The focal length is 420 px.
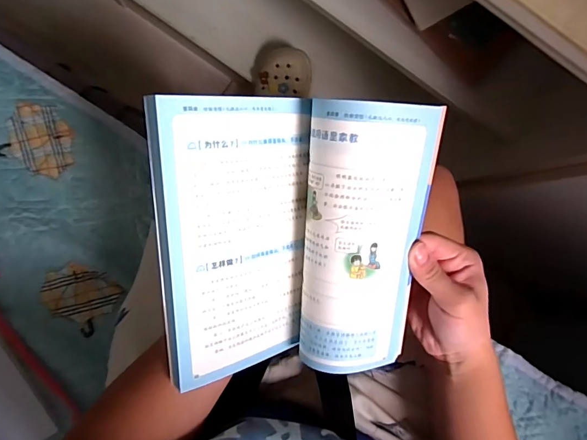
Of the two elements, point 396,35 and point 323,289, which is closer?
point 323,289

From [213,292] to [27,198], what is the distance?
12.81 inches

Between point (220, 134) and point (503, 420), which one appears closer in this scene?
point (220, 134)

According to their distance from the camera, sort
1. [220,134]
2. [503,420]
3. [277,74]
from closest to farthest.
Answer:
[220,134], [503,420], [277,74]

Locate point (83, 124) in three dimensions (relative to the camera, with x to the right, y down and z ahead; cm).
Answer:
(-24.7, -11.2, 48.7)

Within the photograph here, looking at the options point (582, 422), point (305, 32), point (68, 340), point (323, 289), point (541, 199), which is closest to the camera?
point (323, 289)

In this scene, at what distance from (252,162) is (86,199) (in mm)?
296

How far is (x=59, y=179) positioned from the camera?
0.490 m

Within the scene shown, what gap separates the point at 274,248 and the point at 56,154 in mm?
326

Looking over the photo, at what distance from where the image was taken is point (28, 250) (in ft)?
1.567

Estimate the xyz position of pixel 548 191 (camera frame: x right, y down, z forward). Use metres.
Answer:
(0.442, -0.049, 0.727)

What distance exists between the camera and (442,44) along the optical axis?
0.629 meters

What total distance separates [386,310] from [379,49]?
1.569 ft

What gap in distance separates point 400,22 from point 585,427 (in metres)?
0.618

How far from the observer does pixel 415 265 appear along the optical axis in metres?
0.329

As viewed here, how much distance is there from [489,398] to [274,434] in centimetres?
18.2

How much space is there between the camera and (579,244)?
70.4 cm

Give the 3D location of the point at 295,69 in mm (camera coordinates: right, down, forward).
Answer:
(4, -304, 844)

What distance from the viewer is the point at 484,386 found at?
1.139 feet

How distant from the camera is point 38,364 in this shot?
0.483m

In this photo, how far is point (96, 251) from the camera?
1.618 ft

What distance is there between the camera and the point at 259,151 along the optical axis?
30.1 cm

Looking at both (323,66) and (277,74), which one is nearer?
(277,74)
